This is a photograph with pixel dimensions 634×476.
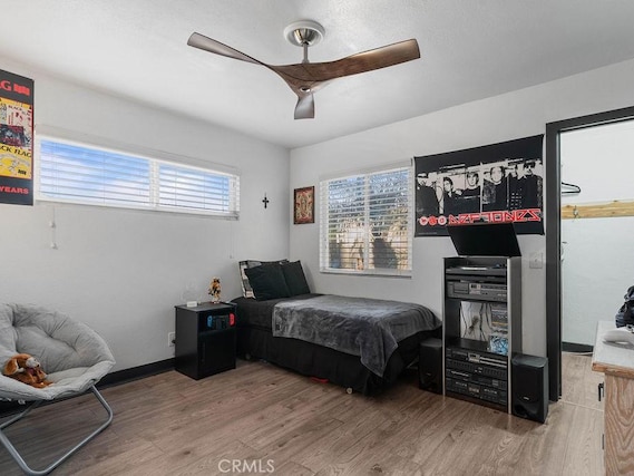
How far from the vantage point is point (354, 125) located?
3.89m

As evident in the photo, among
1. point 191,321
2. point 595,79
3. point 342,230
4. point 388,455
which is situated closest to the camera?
point 388,455

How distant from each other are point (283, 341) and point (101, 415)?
1.56 metres

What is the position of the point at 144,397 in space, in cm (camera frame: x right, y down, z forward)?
(-142, 131, 282)

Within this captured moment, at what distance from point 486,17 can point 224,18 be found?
1.57 meters

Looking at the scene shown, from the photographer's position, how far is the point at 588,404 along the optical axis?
8.73 ft

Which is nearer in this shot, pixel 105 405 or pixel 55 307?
pixel 105 405

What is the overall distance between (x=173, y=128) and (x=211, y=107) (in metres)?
0.52

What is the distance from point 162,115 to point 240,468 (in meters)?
3.23

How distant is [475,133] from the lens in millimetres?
3247

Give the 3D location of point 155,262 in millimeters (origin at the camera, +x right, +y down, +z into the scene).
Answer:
(-1608, 244, 3424)

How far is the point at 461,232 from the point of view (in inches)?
119

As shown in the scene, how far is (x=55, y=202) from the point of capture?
9.37 ft

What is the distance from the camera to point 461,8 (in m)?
1.96

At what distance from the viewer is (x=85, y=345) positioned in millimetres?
2403

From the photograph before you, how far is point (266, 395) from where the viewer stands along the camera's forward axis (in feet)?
9.45

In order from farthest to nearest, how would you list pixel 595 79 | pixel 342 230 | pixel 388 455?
pixel 342 230
pixel 595 79
pixel 388 455

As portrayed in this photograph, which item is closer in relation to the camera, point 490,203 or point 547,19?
point 547,19

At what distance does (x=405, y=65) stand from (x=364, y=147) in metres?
1.55

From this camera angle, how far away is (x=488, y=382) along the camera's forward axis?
264cm

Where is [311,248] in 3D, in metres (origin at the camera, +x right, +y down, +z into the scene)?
(-0.07, 0.14, 4.61)

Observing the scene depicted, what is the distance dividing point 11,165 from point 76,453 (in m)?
2.12

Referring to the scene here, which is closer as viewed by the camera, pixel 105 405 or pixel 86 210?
pixel 105 405
